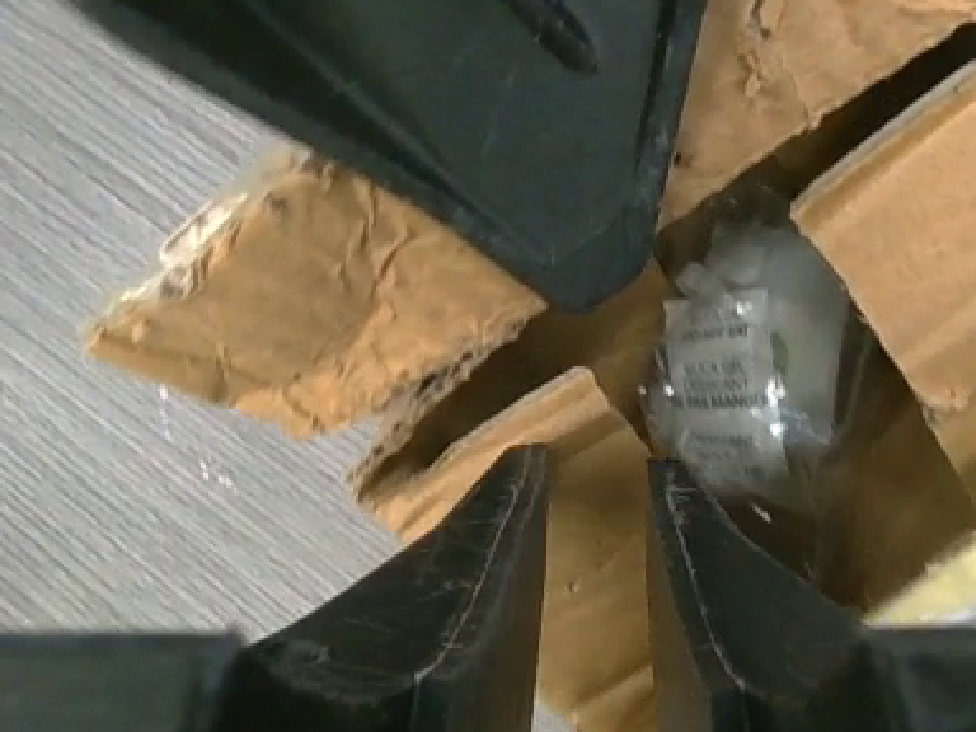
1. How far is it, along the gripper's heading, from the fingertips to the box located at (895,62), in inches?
0.7 inches
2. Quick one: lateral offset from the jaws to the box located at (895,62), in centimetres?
3.6 centimetres right
